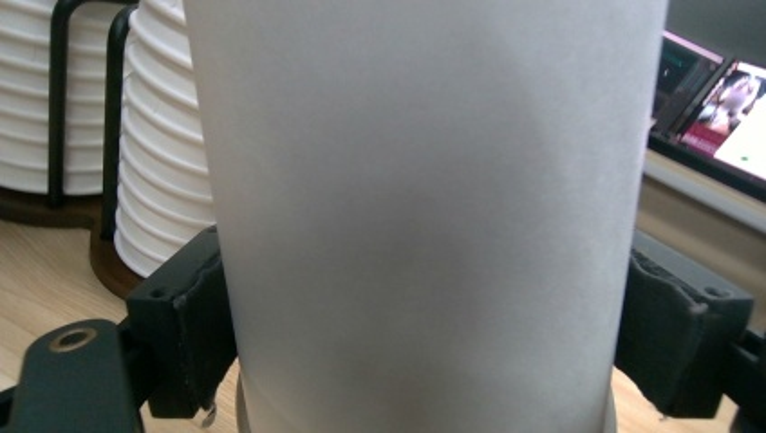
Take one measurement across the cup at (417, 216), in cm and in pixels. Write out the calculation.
Actual size ≈ 6.4 cm
Endpoints: (215, 216), (635, 216)
Apparent size = 635 - 215 = 420 px
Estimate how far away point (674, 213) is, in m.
1.354
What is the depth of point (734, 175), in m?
0.939
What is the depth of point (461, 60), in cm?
4.2
